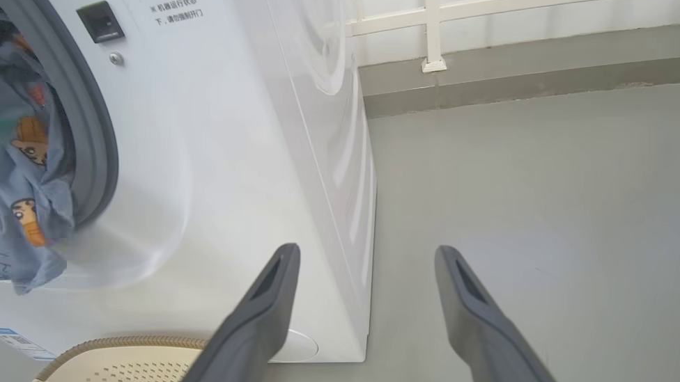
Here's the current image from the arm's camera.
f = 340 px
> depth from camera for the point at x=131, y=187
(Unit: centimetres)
27.3 cm, roughly.
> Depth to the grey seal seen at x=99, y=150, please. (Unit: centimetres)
24.9 cm from the camera.
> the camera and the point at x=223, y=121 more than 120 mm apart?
yes
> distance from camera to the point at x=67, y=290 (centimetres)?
36.1 cm from the camera.
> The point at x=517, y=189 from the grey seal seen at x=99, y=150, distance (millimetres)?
Best guess: 577 mm.
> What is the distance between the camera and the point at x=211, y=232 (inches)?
Estimated at 10.7 in.
